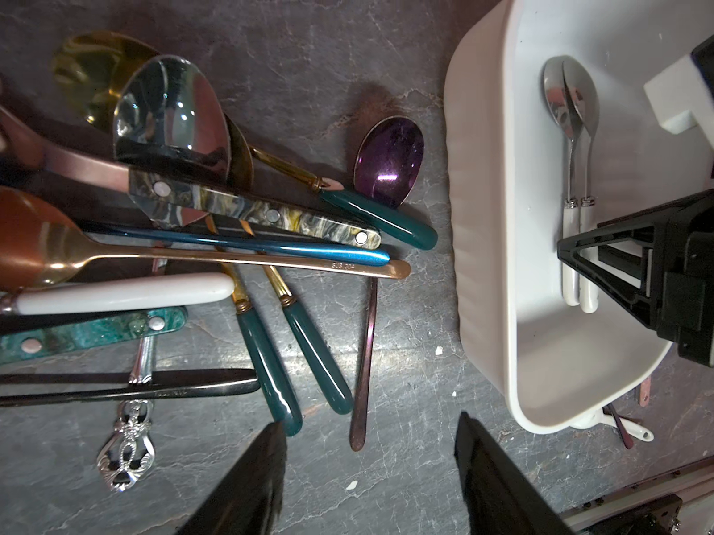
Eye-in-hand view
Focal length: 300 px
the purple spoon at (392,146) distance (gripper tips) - 12.3 centimeters.
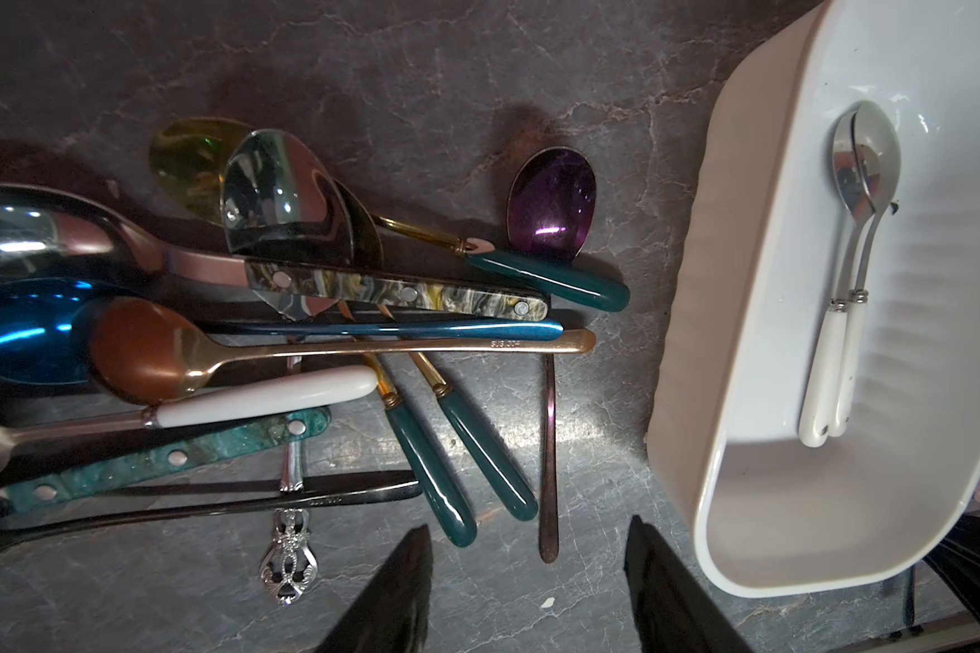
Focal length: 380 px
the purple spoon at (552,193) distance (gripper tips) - 11.5 centimeters.
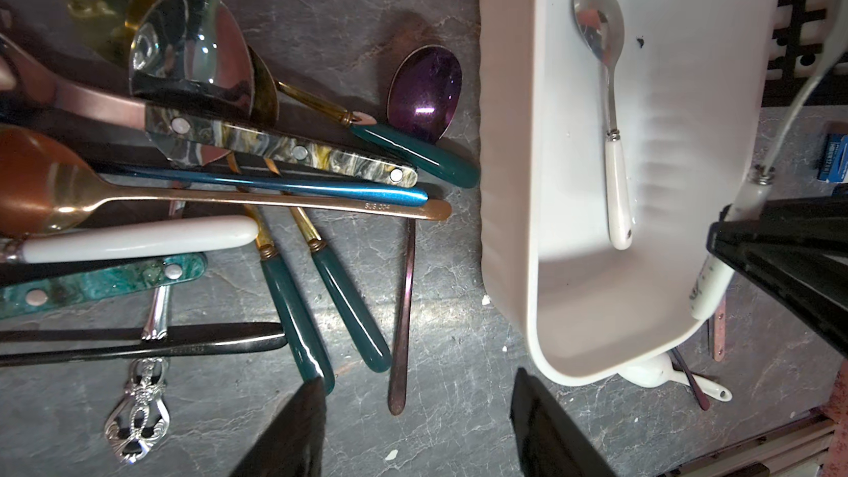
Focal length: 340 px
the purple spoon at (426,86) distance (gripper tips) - 12.4 centimeters.
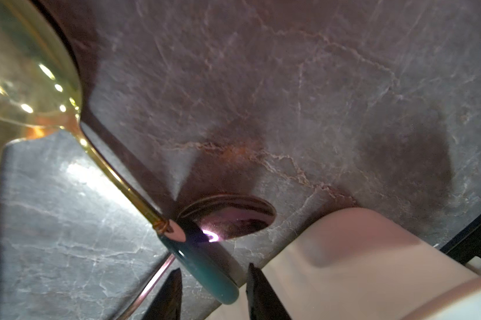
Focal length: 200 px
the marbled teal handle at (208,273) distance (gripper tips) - 1.7 centimeters.
